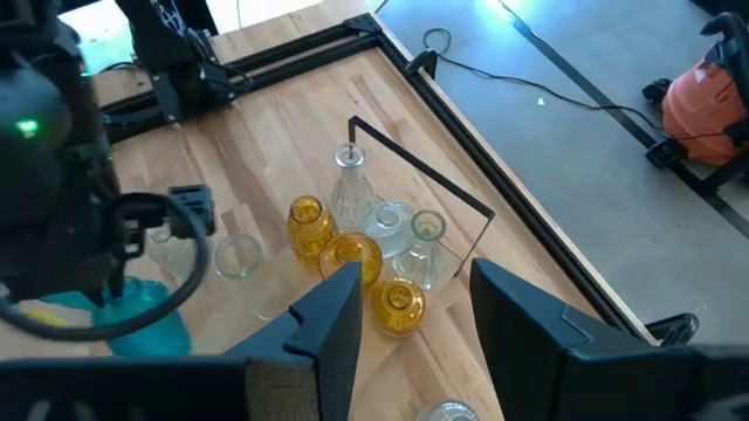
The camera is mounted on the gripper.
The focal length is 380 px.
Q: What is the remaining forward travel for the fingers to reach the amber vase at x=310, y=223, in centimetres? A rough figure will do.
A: 30 centimetres from the fingertips.
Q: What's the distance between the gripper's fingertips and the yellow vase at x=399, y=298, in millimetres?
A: Looks like 294 millimetres.
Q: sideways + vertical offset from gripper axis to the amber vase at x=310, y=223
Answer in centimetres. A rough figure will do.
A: To line the gripper up with the amber vase at x=310, y=223 in its own frame, it should move 9 centimetres left and 11 centimetres down.
